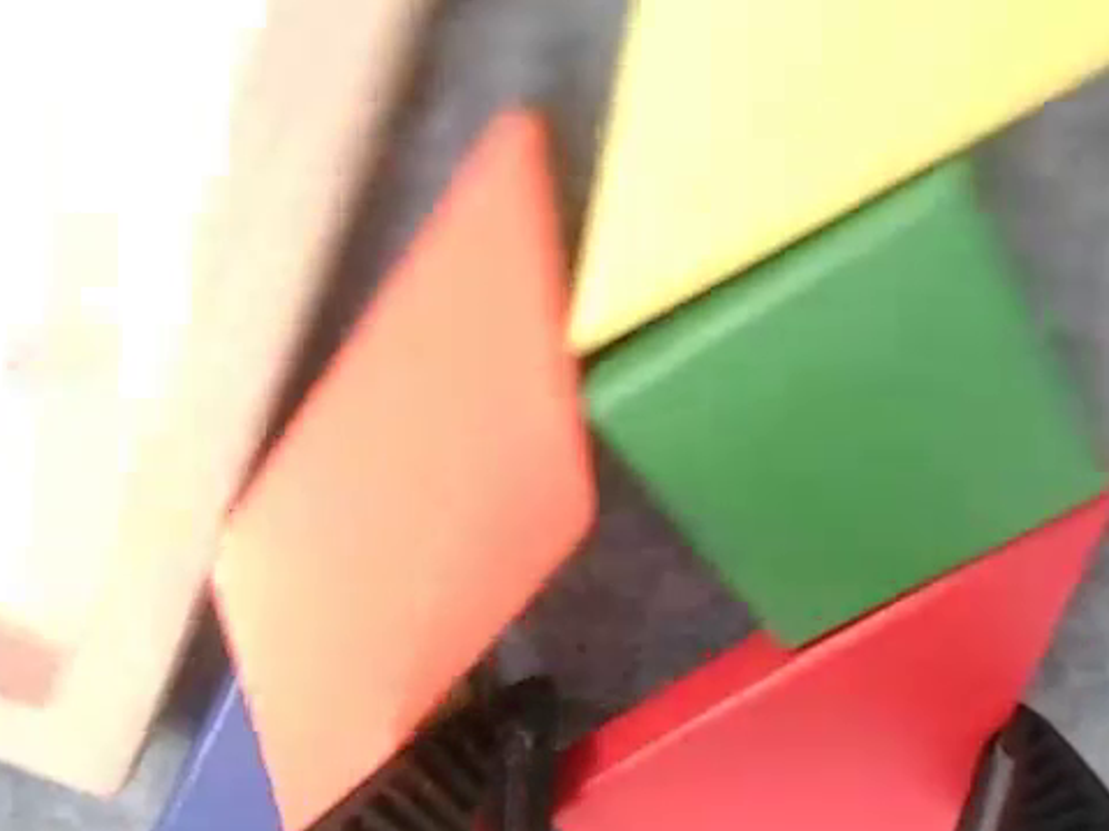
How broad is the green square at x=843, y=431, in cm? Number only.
3.3
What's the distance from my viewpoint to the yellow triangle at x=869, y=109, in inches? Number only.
2.9
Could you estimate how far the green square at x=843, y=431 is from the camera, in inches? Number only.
3.5
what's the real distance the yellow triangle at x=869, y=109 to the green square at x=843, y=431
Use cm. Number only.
2.5
